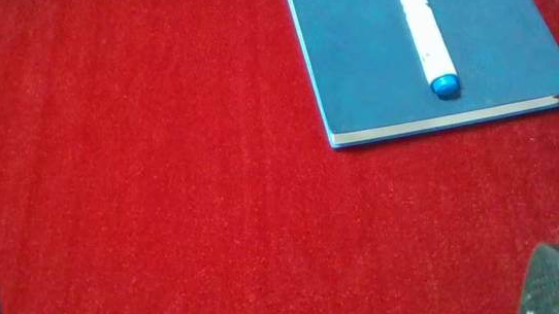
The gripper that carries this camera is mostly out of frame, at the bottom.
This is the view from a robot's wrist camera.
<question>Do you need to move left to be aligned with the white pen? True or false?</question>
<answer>False</answer>
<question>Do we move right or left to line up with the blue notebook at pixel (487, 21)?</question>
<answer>Right</answer>
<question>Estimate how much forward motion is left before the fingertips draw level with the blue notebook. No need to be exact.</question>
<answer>Approximately 304 mm</answer>
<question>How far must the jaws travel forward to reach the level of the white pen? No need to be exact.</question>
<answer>Approximately 300 mm</answer>
